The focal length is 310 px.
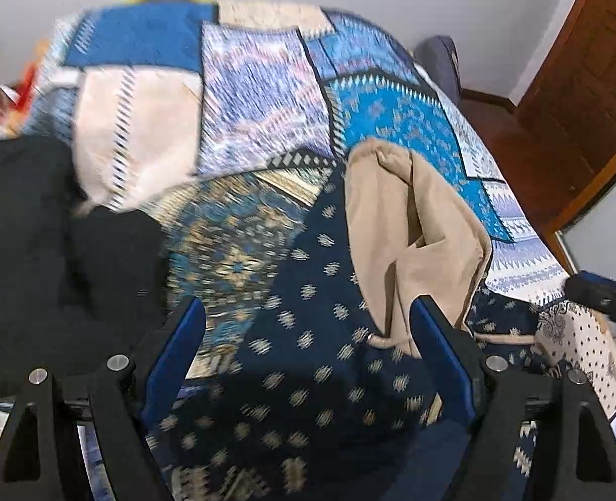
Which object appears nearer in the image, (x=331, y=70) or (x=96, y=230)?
(x=96, y=230)

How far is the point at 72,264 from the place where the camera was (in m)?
0.189

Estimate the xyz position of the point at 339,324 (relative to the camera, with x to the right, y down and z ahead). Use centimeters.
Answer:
(2.2, 5.2, 20.9)

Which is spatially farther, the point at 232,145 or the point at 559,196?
the point at 559,196

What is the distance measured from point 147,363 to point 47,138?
1.066ft

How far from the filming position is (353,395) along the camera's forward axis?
183 millimetres

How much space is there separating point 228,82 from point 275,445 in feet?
1.347

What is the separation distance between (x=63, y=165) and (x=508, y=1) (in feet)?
6.235

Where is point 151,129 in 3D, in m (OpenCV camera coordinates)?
(-0.187, -0.140, 0.311)

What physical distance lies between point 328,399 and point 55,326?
0.184m

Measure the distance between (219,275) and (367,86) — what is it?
310 millimetres

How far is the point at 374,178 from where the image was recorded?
0.278 metres

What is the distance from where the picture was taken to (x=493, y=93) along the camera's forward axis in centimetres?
155.6

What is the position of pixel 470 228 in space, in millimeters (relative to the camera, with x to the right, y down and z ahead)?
(168, -20, 287)

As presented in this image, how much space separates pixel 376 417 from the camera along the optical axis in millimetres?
175

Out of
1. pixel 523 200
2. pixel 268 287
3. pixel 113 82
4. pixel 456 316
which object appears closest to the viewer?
pixel 456 316

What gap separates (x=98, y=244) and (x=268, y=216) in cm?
14.4

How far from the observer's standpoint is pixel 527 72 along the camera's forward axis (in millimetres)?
1382

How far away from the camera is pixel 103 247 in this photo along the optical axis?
20.5cm

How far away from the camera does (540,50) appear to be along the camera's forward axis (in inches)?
47.45

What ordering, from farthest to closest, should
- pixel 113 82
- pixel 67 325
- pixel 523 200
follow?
pixel 523 200 → pixel 113 82 → pixel 67 325

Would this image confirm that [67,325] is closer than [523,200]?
Yes

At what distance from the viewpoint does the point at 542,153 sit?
1.451 meters
